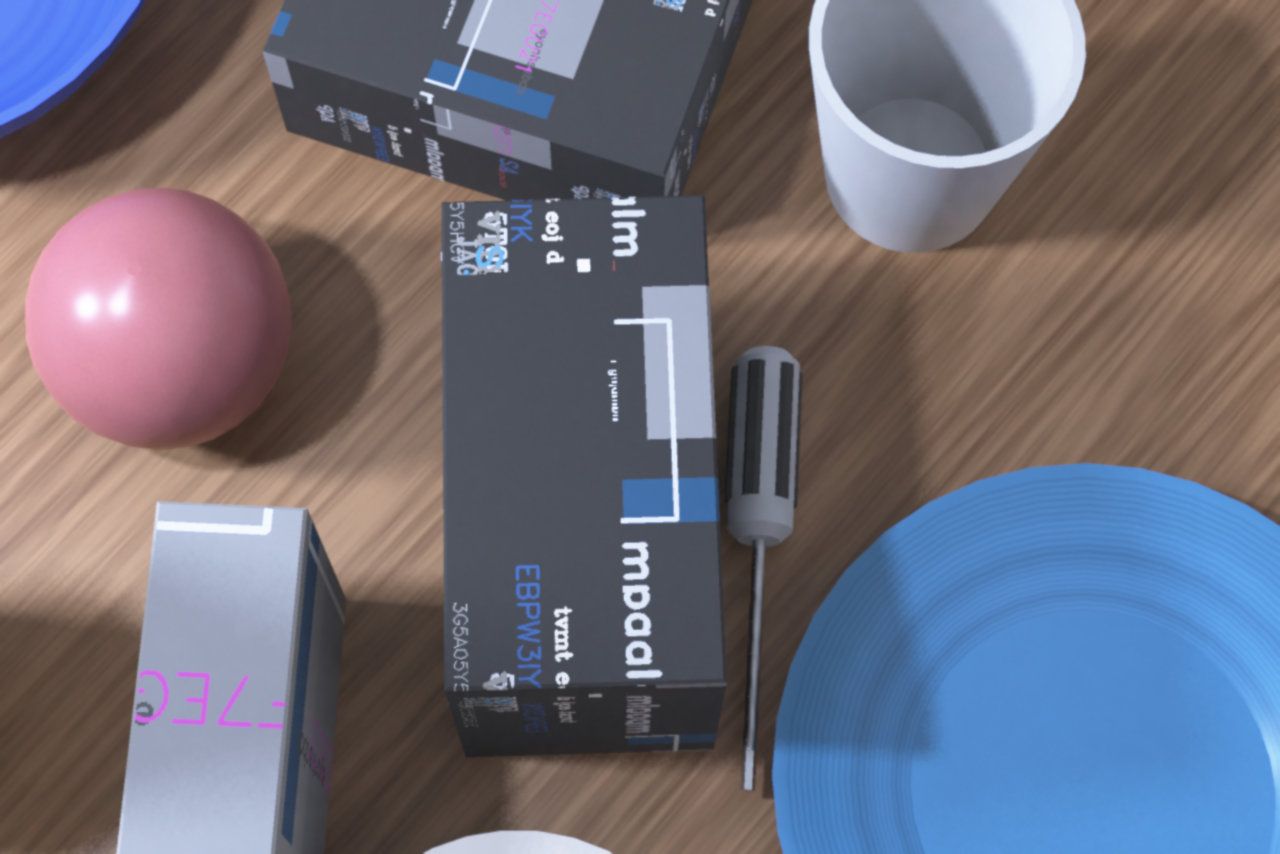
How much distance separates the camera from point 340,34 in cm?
62.0

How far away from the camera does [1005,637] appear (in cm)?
61.7

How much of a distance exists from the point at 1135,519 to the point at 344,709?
0.209 m

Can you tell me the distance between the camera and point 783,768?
1.943ft

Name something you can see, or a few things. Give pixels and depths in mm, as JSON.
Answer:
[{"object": "box", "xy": [580, 477], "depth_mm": 550}, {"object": "screwdriver", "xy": [761, 492], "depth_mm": 615}]

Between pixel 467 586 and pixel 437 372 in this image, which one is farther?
pixel 437 372

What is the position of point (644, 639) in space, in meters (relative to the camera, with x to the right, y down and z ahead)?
(0.001, 0.048, 0.538)

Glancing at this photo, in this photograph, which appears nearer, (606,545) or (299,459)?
(606,545)

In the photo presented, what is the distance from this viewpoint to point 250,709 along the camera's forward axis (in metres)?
0.529

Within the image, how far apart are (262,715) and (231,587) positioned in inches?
1.19

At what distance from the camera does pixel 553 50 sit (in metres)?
0.619

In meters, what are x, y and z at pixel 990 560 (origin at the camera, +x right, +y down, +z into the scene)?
(0.090, 0.034, 0.616)

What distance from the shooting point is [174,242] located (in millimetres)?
585

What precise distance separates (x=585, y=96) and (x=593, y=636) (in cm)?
15.3

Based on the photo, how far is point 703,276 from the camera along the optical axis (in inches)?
22.29

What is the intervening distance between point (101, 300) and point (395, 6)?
0.368 feet

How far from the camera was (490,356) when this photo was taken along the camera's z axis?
22.02 inches

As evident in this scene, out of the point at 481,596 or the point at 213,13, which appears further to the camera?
the point at 213,13
